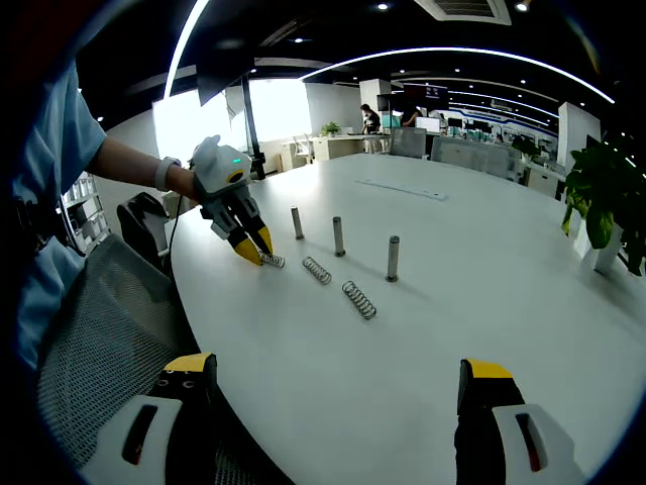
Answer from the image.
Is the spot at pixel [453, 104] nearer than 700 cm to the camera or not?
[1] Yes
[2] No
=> 1
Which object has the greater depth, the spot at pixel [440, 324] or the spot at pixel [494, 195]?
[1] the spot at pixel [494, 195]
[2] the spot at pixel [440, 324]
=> 1
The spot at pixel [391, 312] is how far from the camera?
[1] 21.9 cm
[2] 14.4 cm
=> 1
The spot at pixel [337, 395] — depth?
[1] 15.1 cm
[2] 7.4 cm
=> 1
